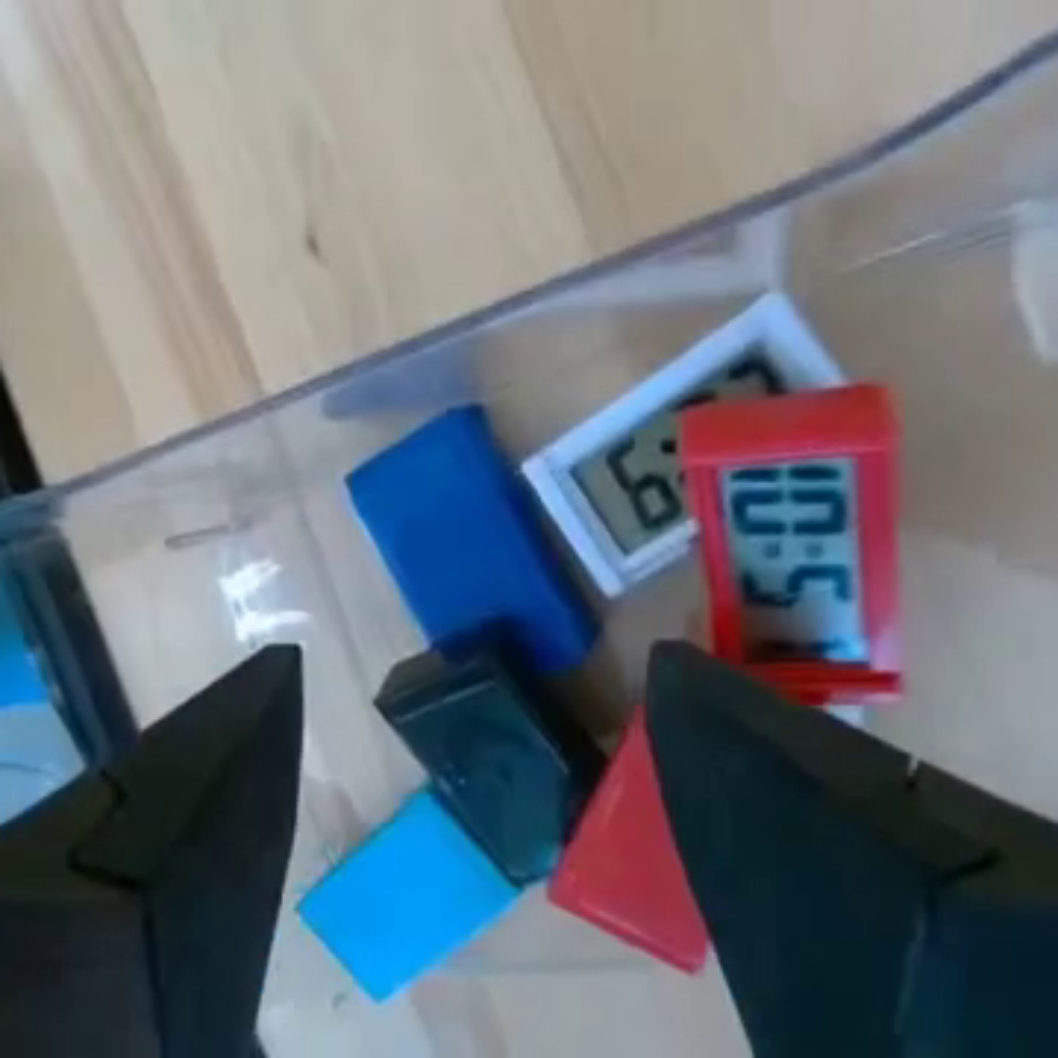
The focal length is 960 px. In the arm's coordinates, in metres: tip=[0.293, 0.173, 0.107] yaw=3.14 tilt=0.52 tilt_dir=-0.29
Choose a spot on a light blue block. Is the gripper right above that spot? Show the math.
Light blue block: pixel (407, 889)
Spot straight below the gripper: (686, 520)
Error right in the image ~ -0.063 m
Error up in the image ~ -0.103 m
Image right, in the arm's axes = (cos(yaw), sin(yaw)) = (cos(3.14), sin(3.14)) = (-1.000, 0.002)
Image up, in the arm's axes = (-sin(yaw), cos(yaw)) = (-0.002, -1.000)
Move = error right * image right + error up * image up = -0.063 * (-1.000, 0.002) + (-0.103) * (-0.002, -1.000) = (0.063, 0.103) m
Goal = tip + move = (0.293, 0.173) + (0.063, 0.103) = (0.356, 0.276) m
Distance to move = sqrt(0.063**2 + 0.103**2) = 0.121 m
Lined up (within 0.02 m)? 0.121 >= 0.02, so no
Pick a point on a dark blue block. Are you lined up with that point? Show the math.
Dark blue block: pixel (468, 530)
Spot straight below the gripper: (686, 520)
Error right in the image ~ -0.047 m
Error up in the image ~ -0.007 m
Image right, in the arm's axes = (cos(yaw), sin(yaw)) = (cos(3.14), sin(3.14)) = (-1.000, 0.002)
Image up, in the arm's axes = (-sin(yaw), cos(yaw)) = (-0.002, -1.000)
Move = error right * image right + error up * image up = -0.047 * (-1.000, 0.002) + (-0.007) * (-0.002, -1.000) = (0.047, 0.007) m
Goal = tip + move = (0.293, 0.173) + (0.047, 0.007) = (0.340, 0.180) m
Distance to move = sqrt(0.047**2 + 0.007**2) = 0.048 m
Lined up (within 0.02 m)? 0.048 >= 0.02, so no
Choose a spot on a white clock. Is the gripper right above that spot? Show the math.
White clock: pixel (650, 468)
Spot straight below the gripper: (686, 520)
Error right in the image ~ -0.008 m
Error up in the image ~ 0.010 m
Image right, in the arm's axes = (cos(yaw), sin(yaw)) = (cos(3.14), sin(3.14)) = (-1.000, 0.002)
Image up, in the arm's axes = (-sin(yaw), cos(yaw)) = (-0.002, -1.000)
Move = error right * image right + error up * image up = -0.008 * (-1.000, 0.002) + 0.010 * (-0.002, -1.000) = (0.008, -0.010) m
Goal = tip + move = (0.293, 0.173) + (0.008, -0.010) = (0.301, 0.163) m
Distance to move = sqrt(0.008**2 + (-0.010)**2) = 0.013 m
Lined up (within 0.02 m)? 0.013 < 0.02, so yes
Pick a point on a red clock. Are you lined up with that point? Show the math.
Red clock: pixel (794, 551)
Spot straight below the gripper: (686, 520)
Error right in the image ~ 0.023 m
Error up in the image ~ -0.001 m
Image right, in the arm's axes = (cos(yaw), sin(yaw)) = (cos(3.14), sin(3.14)) = (-1.000, 0.002)
Image up, in the arm's axes = (-sin(yaw), cos(yaw)) = (-0.002, -1.000)
Move = error right * image right + error up * image up = 0.023 * (-1.000, 0.002) + (-0.001) * (-0.002, -1.000) = (-0.023, 0.001) m
Goal = tip + move = (0.293, 0.173) + (-0.023, 0.001) = (0.270, 0.174) m
Distance to move = sqrt((-0.023)**2 + 0.001**2) = 0.023 m
Lined up (within 0.02 m)? 0.023 >= 0.02, so no
